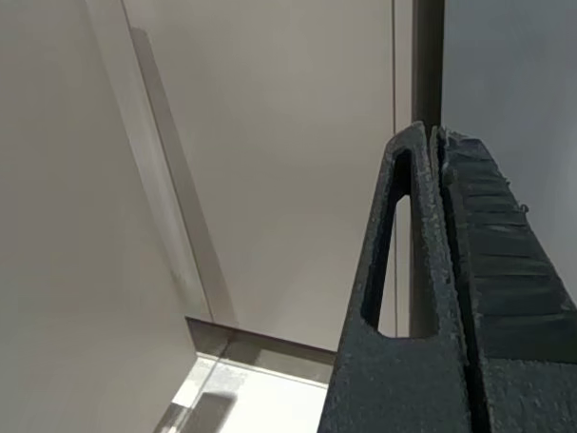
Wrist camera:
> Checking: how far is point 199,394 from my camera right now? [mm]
Roughly 1090 millimeters.
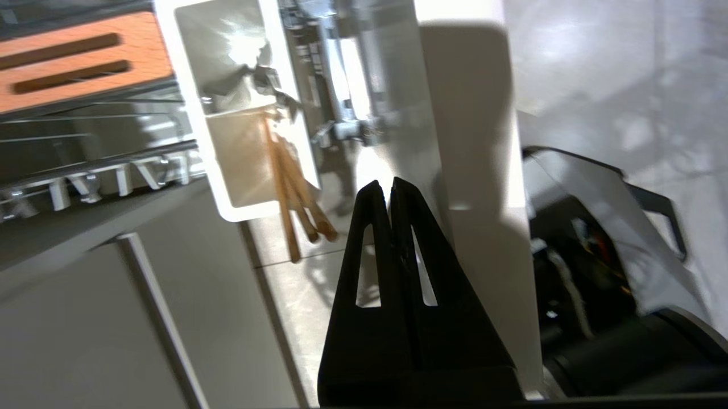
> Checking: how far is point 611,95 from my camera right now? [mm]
Roughly 851 millimeters.
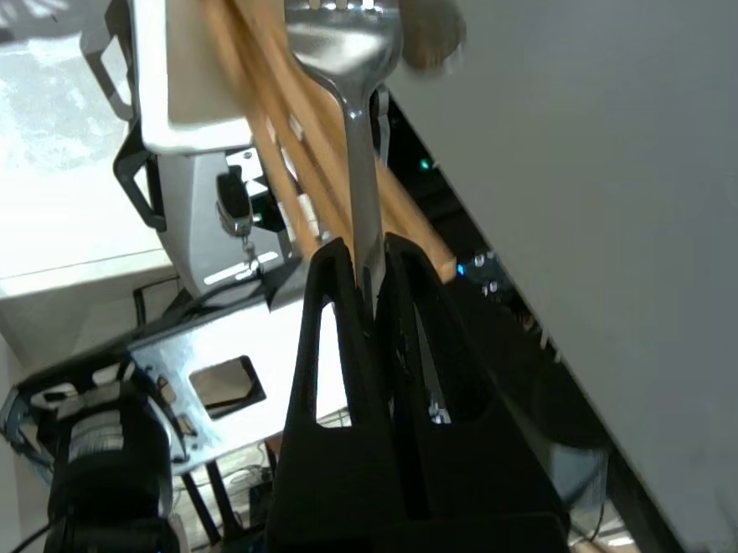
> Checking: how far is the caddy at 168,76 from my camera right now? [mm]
Roughly 187 millimeters.
